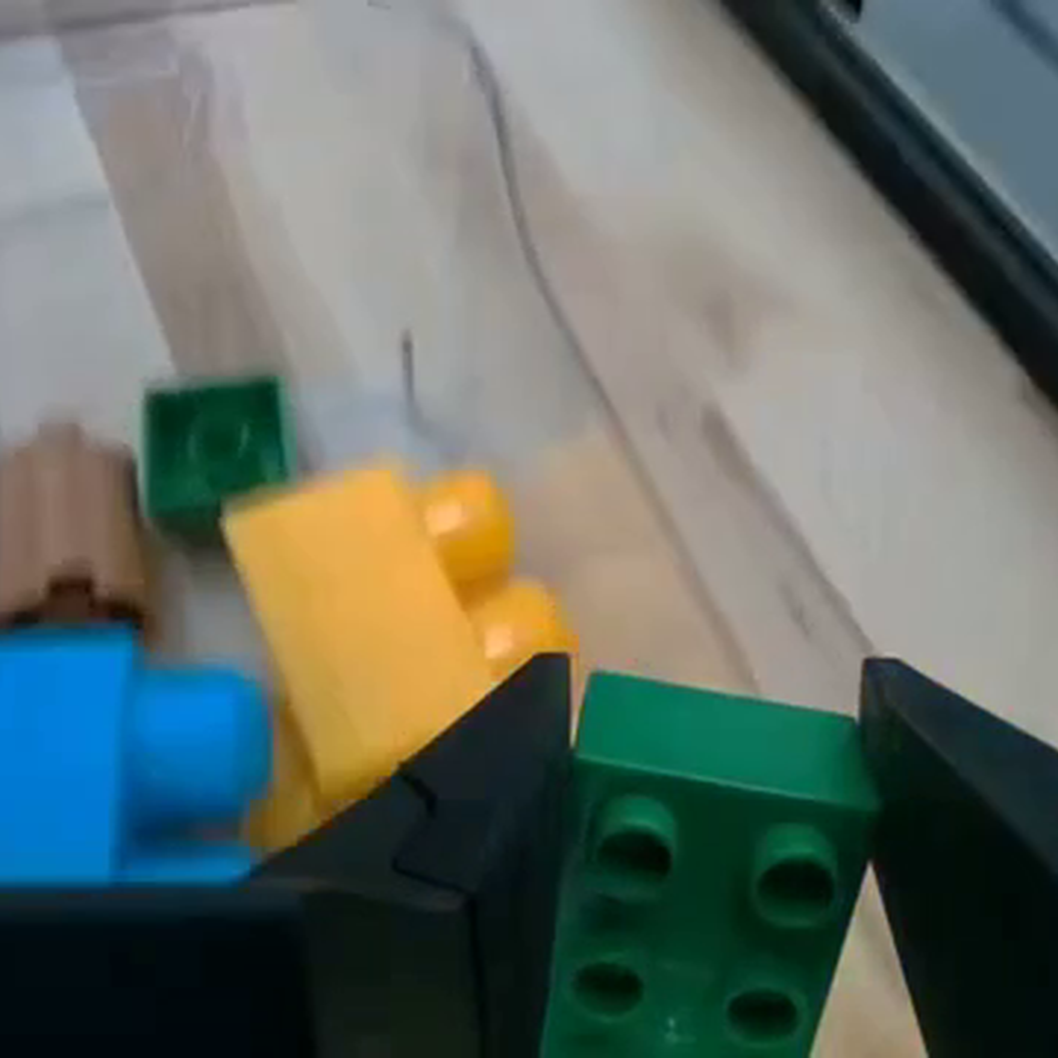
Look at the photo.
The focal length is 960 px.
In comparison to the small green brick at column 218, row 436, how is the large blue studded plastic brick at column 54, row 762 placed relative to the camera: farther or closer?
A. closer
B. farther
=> A
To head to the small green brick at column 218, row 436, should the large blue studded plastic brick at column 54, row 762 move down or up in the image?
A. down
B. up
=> B
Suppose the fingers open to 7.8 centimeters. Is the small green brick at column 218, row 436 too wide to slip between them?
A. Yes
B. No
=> B
